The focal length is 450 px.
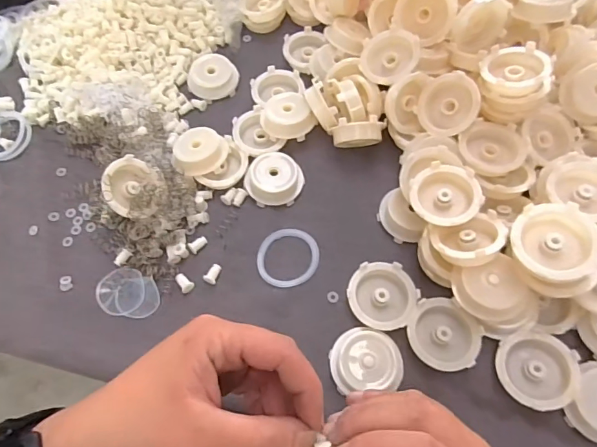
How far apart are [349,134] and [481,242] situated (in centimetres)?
14.9

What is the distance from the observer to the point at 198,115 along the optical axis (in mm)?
468

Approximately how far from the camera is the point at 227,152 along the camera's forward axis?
0.422 metres

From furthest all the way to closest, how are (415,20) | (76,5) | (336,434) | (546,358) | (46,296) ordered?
(76,5)
(415,20)
(46,296)
(546,358)
(336,434)

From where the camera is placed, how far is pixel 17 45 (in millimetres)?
499

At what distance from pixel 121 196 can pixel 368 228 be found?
0.727 feet

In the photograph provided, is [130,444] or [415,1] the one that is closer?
[130,444]

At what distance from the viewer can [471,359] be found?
0.338 metres

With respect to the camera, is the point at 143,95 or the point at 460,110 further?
the point at 143,95

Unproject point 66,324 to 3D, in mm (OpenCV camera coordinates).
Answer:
(-193, 84, 370)

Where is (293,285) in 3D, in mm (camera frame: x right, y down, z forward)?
(-4, 52, 381)

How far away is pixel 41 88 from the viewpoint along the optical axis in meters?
0.472

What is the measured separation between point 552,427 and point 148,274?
33.1 cm

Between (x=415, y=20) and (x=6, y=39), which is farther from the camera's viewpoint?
(x=6, y=39)

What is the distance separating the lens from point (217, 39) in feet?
1.643

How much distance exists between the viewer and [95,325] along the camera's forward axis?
0.368 metres

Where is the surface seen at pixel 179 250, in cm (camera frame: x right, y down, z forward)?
(-10.3, 2.4, 38.5)

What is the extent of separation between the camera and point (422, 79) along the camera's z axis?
0.404m

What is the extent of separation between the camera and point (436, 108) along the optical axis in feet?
1.340

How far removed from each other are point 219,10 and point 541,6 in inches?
13.18

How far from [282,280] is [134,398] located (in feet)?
0.660

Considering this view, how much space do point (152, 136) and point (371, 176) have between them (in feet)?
0.718

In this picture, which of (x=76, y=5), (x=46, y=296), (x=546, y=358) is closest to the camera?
(x=546, y=358)
